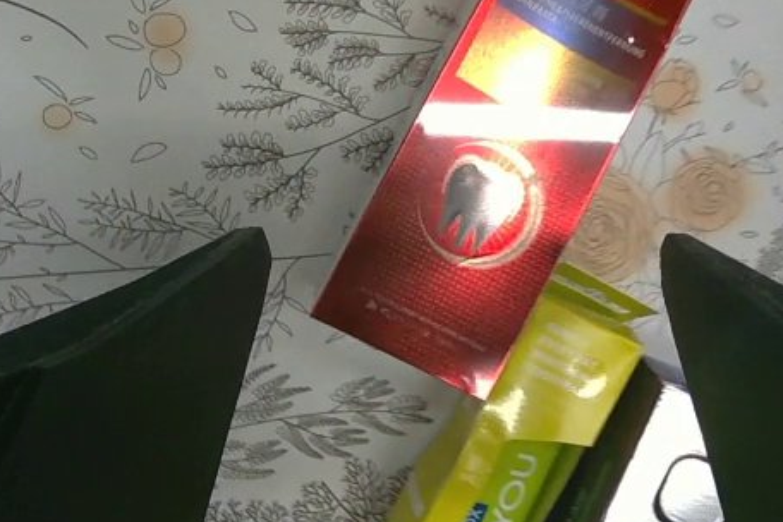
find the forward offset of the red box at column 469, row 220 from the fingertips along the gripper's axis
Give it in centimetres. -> 2.6 centimetres.
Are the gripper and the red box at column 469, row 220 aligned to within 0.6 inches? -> No.
